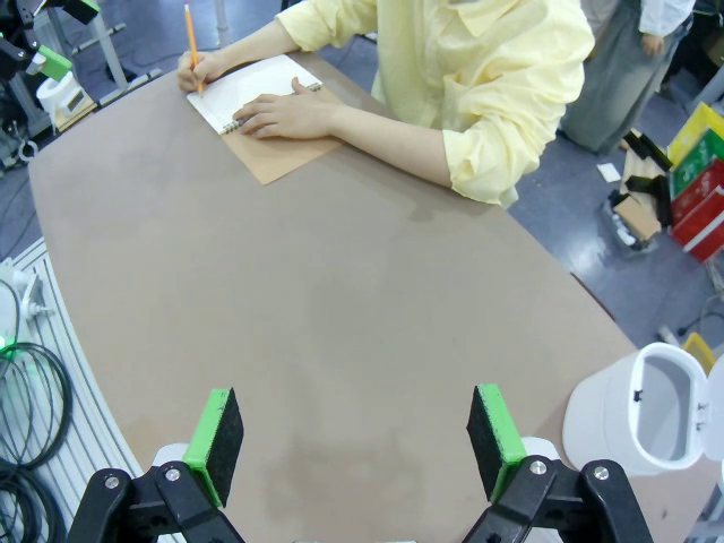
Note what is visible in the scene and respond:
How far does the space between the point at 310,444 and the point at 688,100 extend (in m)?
4.031

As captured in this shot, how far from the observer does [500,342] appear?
1.597 ft

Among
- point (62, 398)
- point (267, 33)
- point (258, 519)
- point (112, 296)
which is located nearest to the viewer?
point (258, 519)

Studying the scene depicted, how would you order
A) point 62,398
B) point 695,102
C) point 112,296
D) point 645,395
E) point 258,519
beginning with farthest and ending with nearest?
point 695,102 → point 62,398 → point 112,296 → point 645,395 → point 258,519

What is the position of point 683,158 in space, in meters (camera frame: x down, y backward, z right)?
(-0.721, -1.800, 1.885)

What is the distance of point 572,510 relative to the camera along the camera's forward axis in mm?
80

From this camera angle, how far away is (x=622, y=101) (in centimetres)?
161.0

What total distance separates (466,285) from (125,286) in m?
0.451

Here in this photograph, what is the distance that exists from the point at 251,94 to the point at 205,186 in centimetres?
21.3

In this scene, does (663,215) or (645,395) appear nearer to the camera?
(645,395)

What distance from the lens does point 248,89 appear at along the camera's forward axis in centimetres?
65.9

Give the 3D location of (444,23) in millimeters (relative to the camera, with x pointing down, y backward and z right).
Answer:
(-416, -562, 132)

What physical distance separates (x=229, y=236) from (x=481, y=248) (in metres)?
0.341

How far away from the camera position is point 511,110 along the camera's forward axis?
0.516m

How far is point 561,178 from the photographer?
6.087 feet

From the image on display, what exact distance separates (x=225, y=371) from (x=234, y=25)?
264.9 centimetres

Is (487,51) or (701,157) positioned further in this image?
(701,157)

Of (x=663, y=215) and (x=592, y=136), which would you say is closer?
(x=663, y=215)

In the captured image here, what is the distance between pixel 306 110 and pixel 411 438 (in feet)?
1.578

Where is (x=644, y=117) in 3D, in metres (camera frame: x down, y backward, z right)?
(-1.166, -2.253, 1.995)

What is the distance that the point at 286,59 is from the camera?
708mm

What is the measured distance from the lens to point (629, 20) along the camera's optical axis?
1224mm

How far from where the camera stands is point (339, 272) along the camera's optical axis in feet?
1.689
